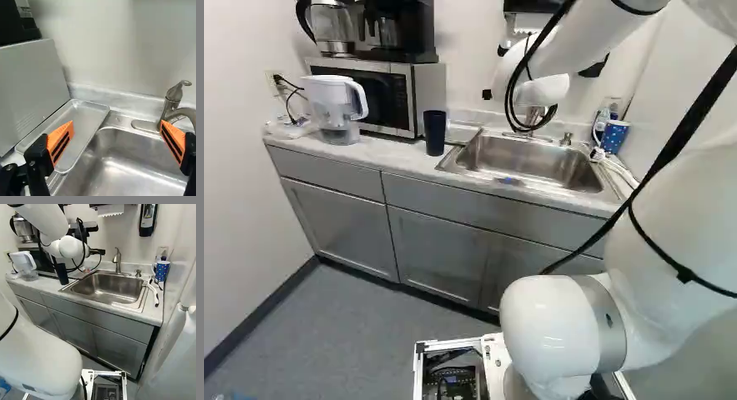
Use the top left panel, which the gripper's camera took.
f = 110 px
Where along the depth axis is the shallow metal tray at <85, 117>, counting from the camera, in cm? Just the number.
52.3
Estimate how far from the lens pixel <180, 168> is. (in cm) Just the number.
10.8
Depth reading at pixel <181, 97>, in cm? Just the number.
29.8
I'm checking: pixel <154, 109> further than 30 cm from the camera? True or false?
True.
Tell me how much more distant pixel <95, 94> is than pixel <146, 29>. (in cm) Just the number.
22.7
How far does pixel <41, 90> lie from the point of view of this shot, in cm? Just the number.
45.6
i need the depth for pixel <95, 146>
(in cm) Just the number.
44.1
